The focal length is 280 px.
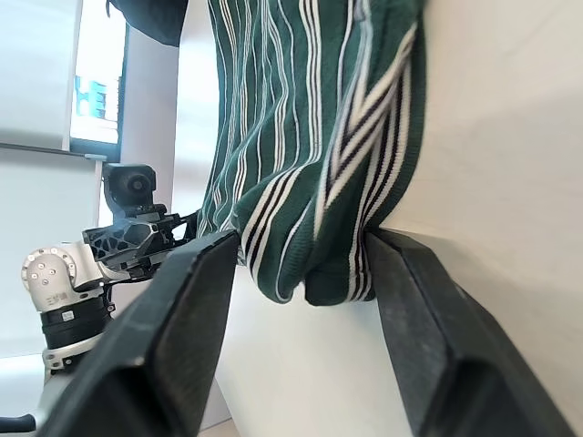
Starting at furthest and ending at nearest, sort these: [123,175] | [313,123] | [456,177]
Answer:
[123,175] > [313,123] > [456,177]

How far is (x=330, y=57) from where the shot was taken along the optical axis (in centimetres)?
10.5

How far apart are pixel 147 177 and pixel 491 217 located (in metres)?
0.302

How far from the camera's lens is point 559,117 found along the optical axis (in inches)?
2.23

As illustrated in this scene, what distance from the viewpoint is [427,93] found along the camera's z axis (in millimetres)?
79

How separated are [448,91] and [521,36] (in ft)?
0.059

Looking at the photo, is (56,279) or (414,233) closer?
(414,233)

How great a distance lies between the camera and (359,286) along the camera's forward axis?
90mm

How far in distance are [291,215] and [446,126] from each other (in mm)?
51

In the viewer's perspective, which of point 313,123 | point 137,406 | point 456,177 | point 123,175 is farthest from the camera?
point 123,175

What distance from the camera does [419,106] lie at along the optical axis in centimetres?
8.0

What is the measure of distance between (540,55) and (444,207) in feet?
0.126

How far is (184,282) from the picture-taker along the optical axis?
2.45 inches

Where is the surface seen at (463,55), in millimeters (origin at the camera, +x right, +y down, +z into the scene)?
(43, -45, 71)

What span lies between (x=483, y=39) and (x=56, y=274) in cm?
36.9

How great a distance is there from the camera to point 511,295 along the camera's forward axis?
66 mm

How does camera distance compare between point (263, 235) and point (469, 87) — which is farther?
point (263, 235)

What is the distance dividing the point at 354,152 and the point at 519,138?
3.8cm

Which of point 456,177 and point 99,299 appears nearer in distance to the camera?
point 456,177

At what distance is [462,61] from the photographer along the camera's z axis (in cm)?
7.2

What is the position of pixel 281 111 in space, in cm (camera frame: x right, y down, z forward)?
(-0.8, -6.0, 14.0)

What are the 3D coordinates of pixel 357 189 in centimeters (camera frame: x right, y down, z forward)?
(1.9, -1.3, 8.6)

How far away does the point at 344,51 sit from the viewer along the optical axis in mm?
99
